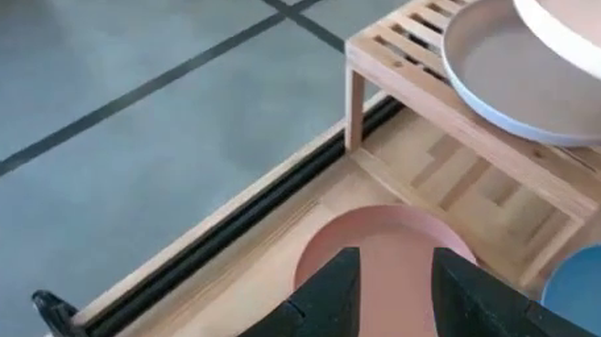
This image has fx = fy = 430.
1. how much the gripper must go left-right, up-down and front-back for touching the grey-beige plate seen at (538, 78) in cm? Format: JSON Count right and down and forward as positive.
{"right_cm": 13.8, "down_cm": -2.4, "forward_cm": 27.5}
